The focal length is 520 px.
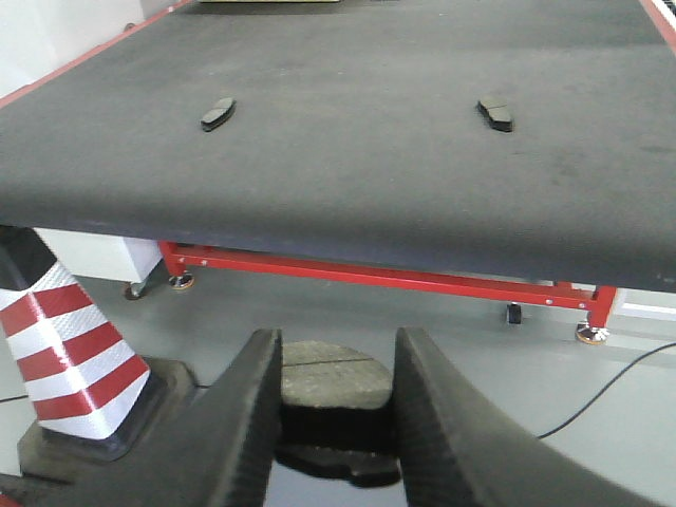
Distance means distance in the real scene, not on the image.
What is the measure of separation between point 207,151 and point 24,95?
1.759ft

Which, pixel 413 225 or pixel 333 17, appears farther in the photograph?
pixel 333 17

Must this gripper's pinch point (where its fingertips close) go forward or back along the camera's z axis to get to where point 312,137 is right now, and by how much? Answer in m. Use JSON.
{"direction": "forward", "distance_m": 0.478}

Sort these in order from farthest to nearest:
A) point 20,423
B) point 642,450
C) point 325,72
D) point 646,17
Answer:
point 20,423, point 642,450, point 646,17, point 325,72

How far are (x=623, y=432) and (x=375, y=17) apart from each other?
46.76 inches

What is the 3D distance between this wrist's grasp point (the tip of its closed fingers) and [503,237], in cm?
53.0

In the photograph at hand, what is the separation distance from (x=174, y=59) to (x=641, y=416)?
4.630 feet

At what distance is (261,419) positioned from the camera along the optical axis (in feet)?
0.259

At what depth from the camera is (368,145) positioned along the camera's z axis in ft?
2.173

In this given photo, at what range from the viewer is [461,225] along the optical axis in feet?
2.069

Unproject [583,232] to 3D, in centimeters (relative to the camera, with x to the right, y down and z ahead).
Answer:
(27.9, -0.3, 59.1)

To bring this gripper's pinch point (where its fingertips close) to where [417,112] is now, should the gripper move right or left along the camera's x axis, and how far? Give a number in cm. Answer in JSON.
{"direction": "right", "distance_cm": 9.7}

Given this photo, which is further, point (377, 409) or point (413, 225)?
point (413, 225)

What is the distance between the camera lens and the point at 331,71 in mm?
1041

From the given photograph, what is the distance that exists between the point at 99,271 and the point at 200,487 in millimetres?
1857

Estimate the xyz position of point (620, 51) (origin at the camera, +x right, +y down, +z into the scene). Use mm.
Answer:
(534, -347, 987)

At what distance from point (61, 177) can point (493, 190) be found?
0.637 metres

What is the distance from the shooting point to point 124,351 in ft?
3.342

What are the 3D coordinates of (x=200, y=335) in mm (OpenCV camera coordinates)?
(-349, 257, 1342)

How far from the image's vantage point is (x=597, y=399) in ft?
4.430

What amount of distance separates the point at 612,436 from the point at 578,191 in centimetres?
90.9

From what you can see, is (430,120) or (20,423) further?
(20,423)

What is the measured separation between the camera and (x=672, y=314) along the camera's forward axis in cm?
151.8

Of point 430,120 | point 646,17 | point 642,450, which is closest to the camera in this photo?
point 430,120

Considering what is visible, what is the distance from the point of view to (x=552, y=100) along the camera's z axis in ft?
2.772

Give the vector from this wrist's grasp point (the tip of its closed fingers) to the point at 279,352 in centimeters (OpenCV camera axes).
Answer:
(-1.7, 0.5, 3.4)

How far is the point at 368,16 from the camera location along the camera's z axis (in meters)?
1.324
